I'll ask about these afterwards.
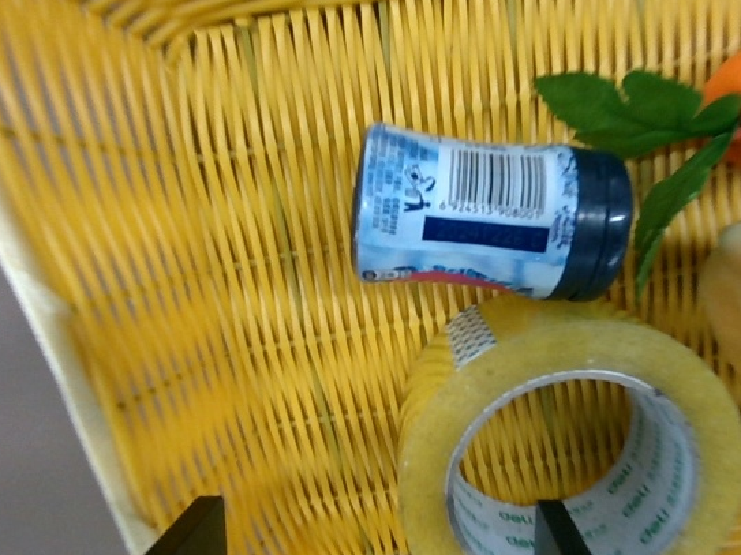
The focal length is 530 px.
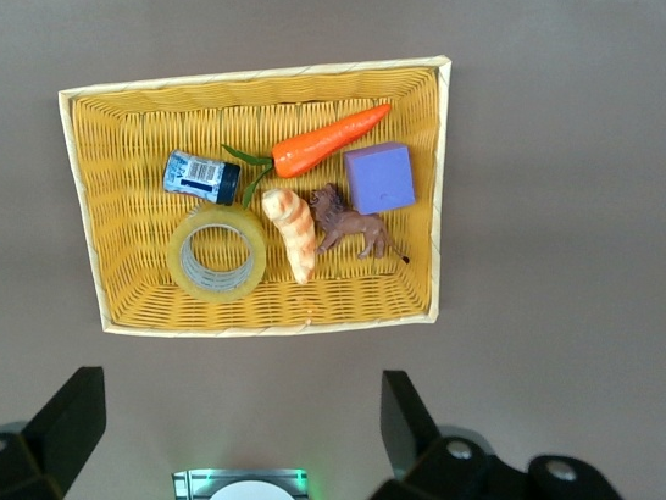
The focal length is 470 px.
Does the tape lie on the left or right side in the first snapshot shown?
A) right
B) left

A

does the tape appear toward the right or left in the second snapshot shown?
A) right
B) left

B

